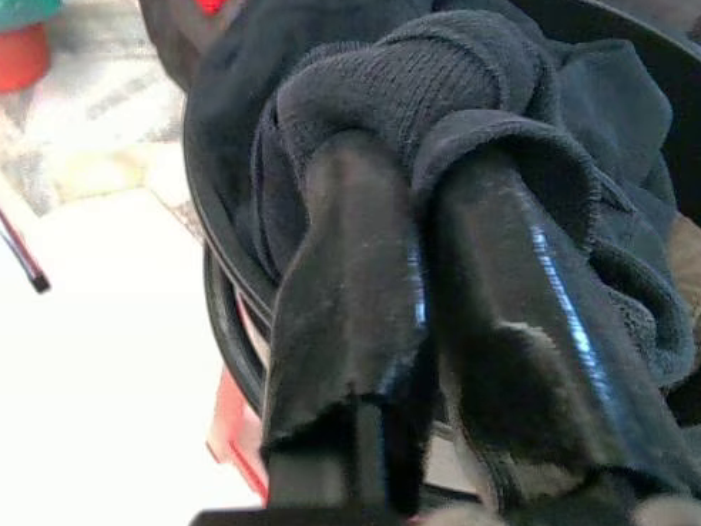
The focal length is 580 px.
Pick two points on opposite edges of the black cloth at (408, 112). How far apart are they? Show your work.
Real size ~ 21.6 cm
Endpoints: (206, 57), (669, 183)
Apparent size = sqrt((669 - 206)**2 + (183 - 57)**2) = 480 px
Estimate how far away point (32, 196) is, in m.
1.030
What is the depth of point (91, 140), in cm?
113.6
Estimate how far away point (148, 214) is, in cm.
107.8
